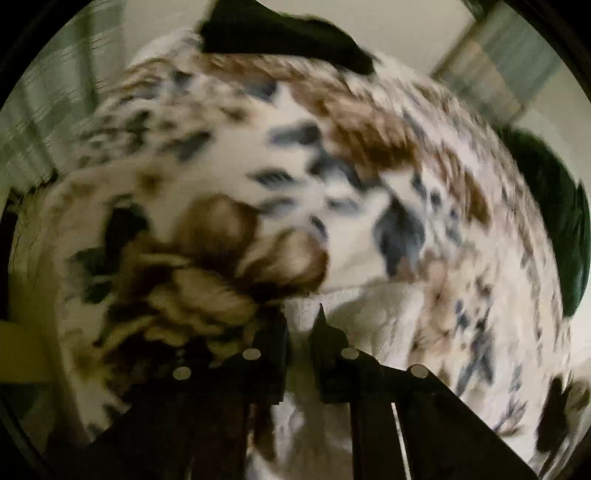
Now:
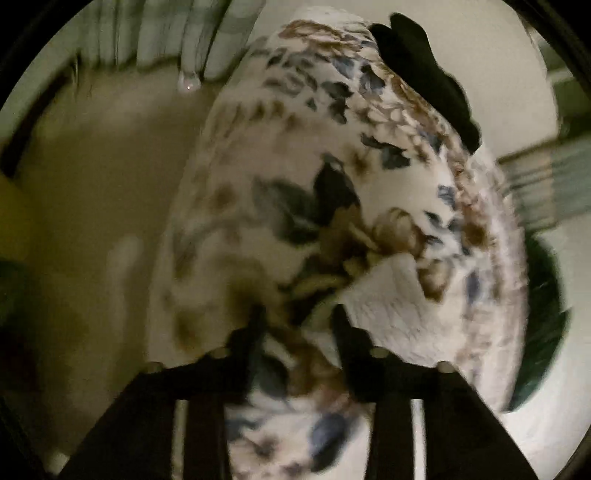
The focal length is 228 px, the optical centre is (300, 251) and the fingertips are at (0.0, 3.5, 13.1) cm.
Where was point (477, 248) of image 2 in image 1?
[388, 171]
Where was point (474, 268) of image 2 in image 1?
[388, 206]
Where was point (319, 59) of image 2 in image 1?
[125, 101]
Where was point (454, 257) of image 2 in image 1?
[332, 207]
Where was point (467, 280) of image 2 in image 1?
[378, 229]
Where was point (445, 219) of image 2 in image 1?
[295, 166]
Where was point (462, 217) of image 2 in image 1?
[337, 146]
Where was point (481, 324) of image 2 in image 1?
[452, 272]
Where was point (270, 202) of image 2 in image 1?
[77, 275]
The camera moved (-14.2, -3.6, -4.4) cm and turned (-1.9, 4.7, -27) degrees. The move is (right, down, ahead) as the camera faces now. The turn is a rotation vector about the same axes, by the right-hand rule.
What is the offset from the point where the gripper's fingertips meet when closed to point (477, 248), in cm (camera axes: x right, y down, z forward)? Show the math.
Same point in image 1: (388, 171)
Lens distortion: too large to triangulate
Depth: about 21.3 cm
Right of the camera: about 21.4 cm
Down from the camera: about -0.3 cm
From the fingertips = (right, down, depth) - fingertips = (21.4, -0.3, 21.3) - (0.0, 3.5, 13.1) = (21.4, -3.8, 8.2) cm
Between the fingers? no
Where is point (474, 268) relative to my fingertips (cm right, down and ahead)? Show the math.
Same point in image 1: (388, 206)
Lens distortion: too large to triangulate
Depth: about 19.8 cm
Right of the camera: about 19.3 cm
Down from the camera: about 1.9 cm
From the fingertips = (right, down, depth) - fingertips = (19.3, 1.9, 19.8) - (0.0, 3.5, 13.1) = (19.3, -1.6, 6.7) cm
Between the fingers? no
